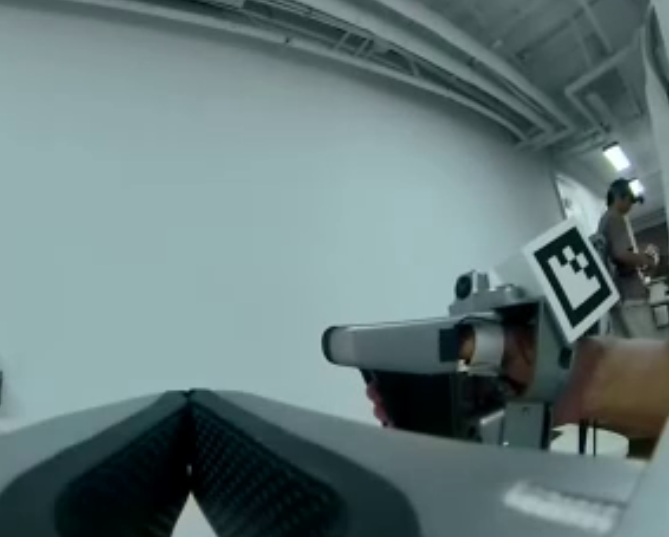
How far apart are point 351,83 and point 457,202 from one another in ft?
3.34

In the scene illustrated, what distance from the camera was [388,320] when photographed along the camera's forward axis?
1723mm

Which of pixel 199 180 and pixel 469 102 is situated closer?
pixel 199 180

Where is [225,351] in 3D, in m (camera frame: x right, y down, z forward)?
(-0.341, 0.281, 1.145)

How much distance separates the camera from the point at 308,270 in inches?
57.46

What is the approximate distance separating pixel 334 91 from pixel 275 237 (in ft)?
3.35

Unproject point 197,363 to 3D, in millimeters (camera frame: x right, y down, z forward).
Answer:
(-411, 312, 1069)

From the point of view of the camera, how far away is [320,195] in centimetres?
160.6

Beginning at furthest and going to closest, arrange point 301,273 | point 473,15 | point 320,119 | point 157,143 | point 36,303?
point 473,15 → point 320,119 → point 301,273 → point 157,143 → point 36,303

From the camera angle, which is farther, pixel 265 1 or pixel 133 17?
pixel 265 1

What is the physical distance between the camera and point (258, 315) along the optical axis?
1.26 metres

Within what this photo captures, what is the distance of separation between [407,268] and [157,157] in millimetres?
1316

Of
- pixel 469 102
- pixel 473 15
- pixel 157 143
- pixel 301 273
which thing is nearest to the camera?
pixel 157 143

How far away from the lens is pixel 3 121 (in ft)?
2.40

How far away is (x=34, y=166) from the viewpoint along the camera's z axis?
79.6 cm

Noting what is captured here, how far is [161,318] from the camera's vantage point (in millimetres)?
1014

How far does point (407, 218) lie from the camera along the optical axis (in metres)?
2.02

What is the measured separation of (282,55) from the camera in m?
1.69

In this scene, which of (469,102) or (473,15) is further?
(469,102)

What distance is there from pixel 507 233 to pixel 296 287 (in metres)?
2.12

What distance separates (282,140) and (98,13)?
1.00 metres

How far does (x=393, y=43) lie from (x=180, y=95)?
4.525ft

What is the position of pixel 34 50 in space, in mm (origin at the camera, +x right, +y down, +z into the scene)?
(-1023, -815, 827)
